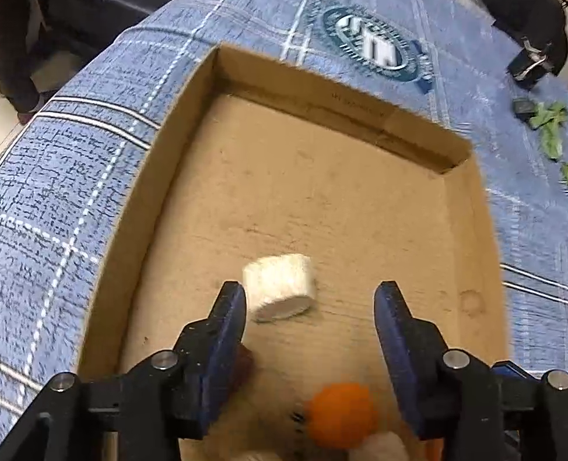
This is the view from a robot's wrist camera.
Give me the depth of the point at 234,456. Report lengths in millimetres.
139

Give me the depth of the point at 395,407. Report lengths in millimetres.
173

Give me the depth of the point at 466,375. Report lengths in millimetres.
69

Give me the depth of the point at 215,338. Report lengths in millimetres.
93

